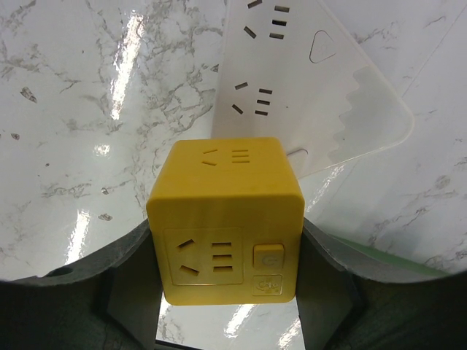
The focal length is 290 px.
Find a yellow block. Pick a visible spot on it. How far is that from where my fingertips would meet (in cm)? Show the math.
Where the fingertips would meet: pixel (228, 215), depth ≈ 14.9 cm
Yellow block: pixel (226, 204), depth ≈ 10.5 cm
Forward = object depth − fingertip depth = 10.5 − 14.9 = -4.4 cm
Right of the fingertips ≈ 0.0 cm
Down from the fingertips ≈ -1.0 cm
Straight-line distance = √(forward² + right² + down²) = √((-4.4)² + 0.0² + (-1.0)²) = 4.5 cm
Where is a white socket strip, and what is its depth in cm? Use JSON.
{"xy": [299, 83], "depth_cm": 16.3}
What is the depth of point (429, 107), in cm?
21.0
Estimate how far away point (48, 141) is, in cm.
20.3
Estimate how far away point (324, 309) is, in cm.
8.8
